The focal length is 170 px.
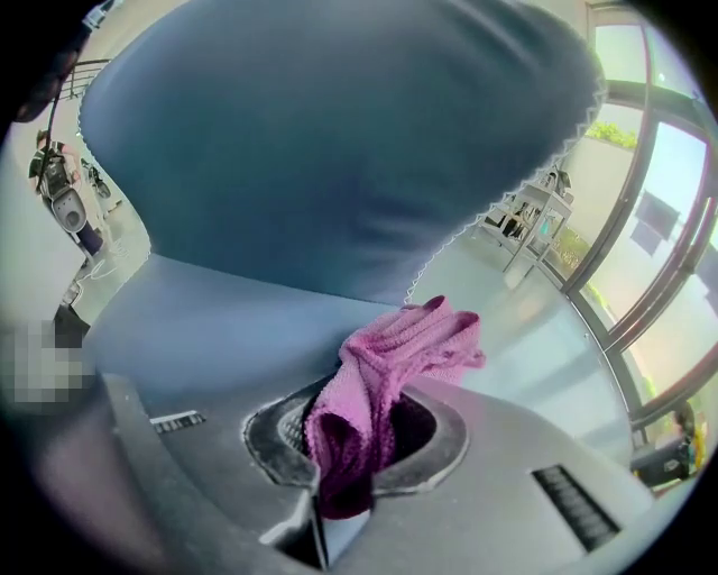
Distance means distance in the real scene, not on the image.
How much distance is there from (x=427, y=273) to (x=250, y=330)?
111.0cm

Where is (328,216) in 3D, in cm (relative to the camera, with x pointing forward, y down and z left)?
(11.3, -4.6, 2.3)

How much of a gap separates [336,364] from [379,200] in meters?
0.127

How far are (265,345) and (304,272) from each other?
0.227ft

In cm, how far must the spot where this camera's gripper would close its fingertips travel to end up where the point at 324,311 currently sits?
5.7

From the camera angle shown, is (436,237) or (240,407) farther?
(436,237)

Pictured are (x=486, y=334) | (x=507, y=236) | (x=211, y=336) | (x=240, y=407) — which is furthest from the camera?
(x=507, y=236)

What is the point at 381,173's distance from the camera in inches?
3.67

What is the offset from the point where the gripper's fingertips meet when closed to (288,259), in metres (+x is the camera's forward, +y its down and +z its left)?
(0.030, -0.072, 0.055)

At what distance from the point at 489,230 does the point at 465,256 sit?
0.640 meters

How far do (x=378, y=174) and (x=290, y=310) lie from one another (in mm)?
128

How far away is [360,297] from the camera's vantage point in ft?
0.516

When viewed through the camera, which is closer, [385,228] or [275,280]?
[385,228]

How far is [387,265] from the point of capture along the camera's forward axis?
5.40 inches

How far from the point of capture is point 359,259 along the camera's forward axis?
0.134m

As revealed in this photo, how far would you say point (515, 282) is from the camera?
1.171 meters

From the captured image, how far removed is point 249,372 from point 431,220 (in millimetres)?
173

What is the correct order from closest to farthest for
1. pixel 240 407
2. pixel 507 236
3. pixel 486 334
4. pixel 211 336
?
1. pixel 240 407
2. pixel 211 336
3. pixel 486 334
4. pixel 507 236

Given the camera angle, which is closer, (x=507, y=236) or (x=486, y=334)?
(x=486, y=334)

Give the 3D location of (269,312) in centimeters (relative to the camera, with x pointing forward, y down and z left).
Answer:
(13.7, 2.7, 8.1)

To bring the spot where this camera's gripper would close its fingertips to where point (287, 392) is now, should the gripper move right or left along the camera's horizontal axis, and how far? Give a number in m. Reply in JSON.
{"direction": "left", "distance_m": 0.039}

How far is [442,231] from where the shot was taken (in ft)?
0.375

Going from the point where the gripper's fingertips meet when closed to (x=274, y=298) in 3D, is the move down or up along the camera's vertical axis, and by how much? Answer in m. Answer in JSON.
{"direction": "up", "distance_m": 0.038}

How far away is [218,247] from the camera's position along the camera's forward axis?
132mm

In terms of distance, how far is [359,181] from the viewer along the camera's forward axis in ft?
0.318

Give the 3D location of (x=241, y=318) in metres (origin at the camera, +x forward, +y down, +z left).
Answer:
(0.128, 0.032, 0.105)

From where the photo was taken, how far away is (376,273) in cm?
14.2
